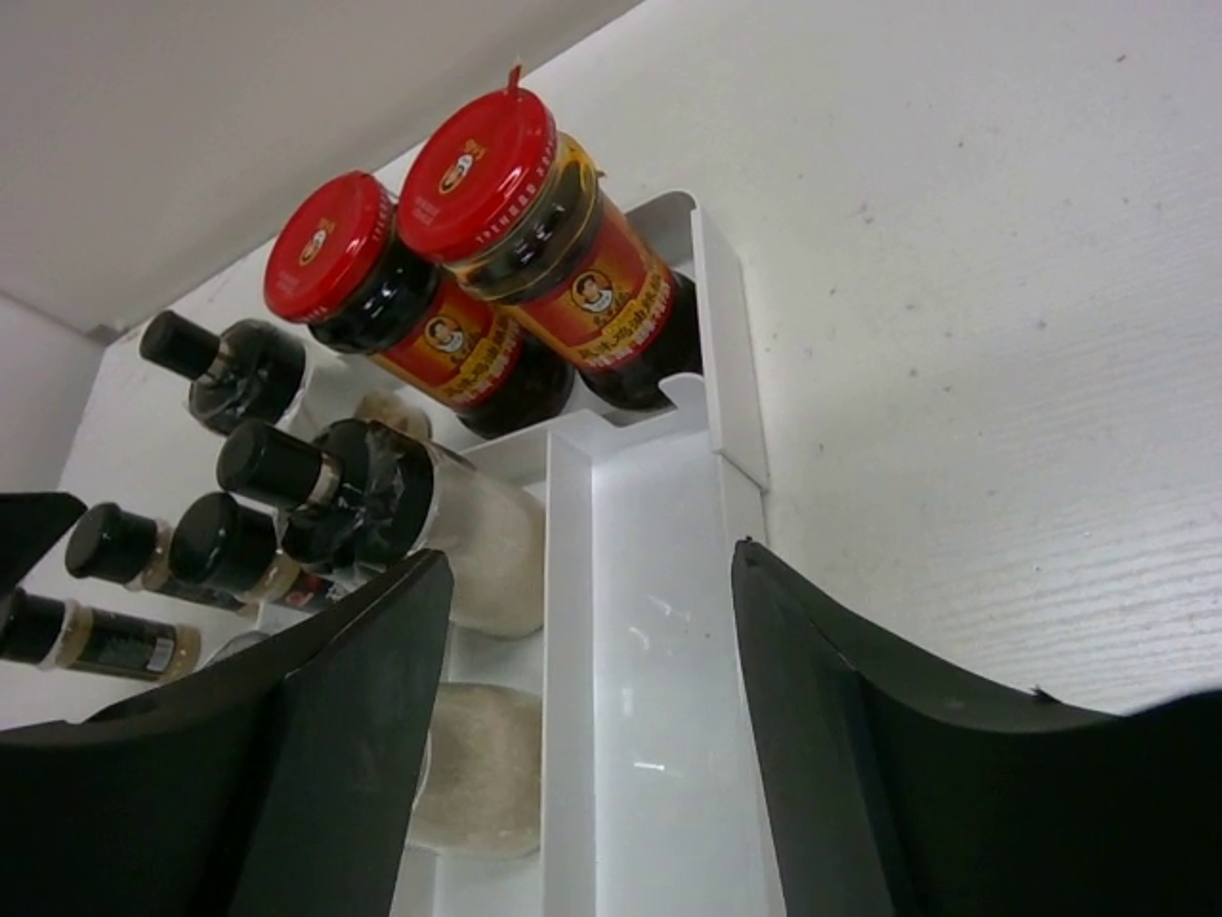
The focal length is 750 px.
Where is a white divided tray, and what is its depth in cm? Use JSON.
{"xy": [655, 820], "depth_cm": 26.8}
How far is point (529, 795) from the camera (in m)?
0.275
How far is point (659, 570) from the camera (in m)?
0.306
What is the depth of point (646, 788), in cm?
27.4
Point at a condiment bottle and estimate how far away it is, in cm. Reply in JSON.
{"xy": [503, 201], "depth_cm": 23.4}
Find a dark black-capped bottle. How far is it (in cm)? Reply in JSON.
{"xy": [117, 545], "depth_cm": 37.8}
